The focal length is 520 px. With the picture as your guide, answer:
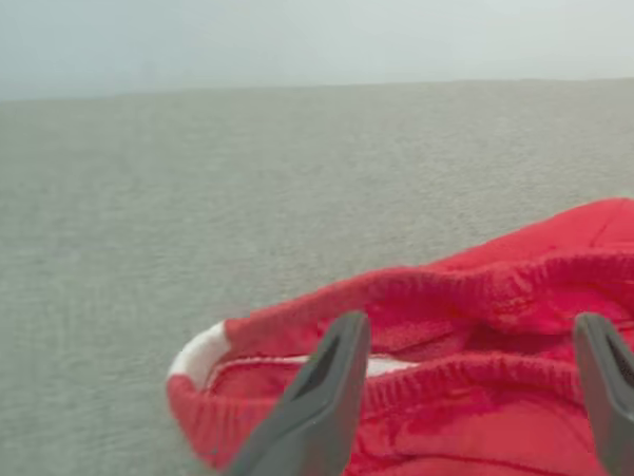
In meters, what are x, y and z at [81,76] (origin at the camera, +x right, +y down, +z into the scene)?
(-0.191, -0.133, 0.508)

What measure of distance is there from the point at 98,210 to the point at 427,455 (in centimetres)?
17.8

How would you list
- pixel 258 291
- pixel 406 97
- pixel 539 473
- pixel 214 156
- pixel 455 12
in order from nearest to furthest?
pixel 539 473, pixel 258 291, pixel 214 156, pixel 406 97, pixel 455 12

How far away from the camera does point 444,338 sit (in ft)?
0.587

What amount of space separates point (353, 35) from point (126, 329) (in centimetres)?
42.1

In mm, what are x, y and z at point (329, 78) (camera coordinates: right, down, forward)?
(16, -161, 557)

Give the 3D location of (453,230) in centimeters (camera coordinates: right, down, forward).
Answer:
(6.6, -0.5, 24.6)

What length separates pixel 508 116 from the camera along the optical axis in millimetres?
344

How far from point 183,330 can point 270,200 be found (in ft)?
0.275

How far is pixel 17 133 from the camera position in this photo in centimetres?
30.2

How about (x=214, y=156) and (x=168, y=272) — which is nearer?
(x=168, y=272)

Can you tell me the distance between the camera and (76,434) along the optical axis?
0.558 feet

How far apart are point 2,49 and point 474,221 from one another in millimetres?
414

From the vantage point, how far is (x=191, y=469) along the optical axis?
161mm

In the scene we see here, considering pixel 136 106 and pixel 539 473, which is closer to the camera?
pixel 539 473

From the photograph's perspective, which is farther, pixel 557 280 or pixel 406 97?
pixel 406 97

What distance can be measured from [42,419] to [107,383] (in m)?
0.020

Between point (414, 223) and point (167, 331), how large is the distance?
120 millimetres

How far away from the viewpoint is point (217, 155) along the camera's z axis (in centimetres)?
28.9

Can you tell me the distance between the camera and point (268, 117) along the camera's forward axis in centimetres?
32.5

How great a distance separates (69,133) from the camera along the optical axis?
302 mm

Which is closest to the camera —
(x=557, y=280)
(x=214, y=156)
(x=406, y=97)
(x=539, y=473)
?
(x=539, y=473)

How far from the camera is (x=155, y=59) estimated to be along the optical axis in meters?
0.512
